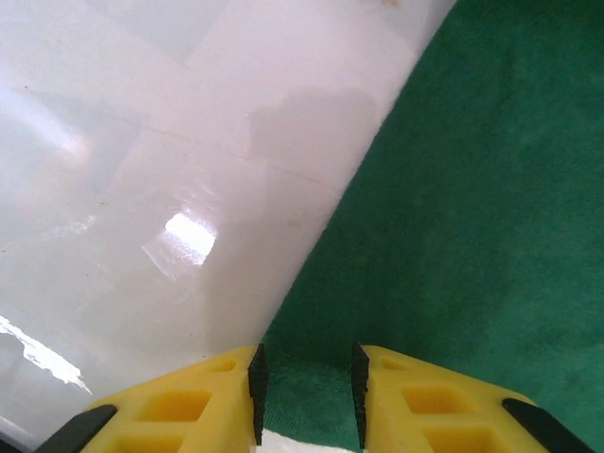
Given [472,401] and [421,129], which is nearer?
[472,401]

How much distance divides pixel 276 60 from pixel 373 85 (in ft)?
0.076

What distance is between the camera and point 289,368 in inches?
3.76

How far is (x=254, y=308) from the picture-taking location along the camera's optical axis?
100 millimetres

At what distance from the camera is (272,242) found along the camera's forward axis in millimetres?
95

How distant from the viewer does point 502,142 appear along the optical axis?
84 millimetres

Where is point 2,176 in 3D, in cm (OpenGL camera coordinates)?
(-7.6, 1.2, -9.3)

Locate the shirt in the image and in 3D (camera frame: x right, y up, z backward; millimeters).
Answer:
(471,236), at (40, -2, -88)

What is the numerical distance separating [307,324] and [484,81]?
0.070 m

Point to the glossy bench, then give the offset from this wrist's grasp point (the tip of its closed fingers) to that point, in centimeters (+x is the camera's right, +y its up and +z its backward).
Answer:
(142, 189), offset (-4.2, 4.4, 0.0)

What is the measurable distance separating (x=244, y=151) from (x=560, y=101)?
72mm

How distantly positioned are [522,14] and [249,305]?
9.5 cm

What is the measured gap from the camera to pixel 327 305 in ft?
0.304

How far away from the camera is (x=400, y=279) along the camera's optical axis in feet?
0.298

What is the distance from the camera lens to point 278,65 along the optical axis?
3.38 inches

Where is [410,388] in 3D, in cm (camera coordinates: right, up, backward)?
(2.0, -3.1, -7.0)

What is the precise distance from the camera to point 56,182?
0.094m

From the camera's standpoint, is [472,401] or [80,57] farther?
[80,57]

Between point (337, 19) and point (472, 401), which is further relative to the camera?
point (337, 19)
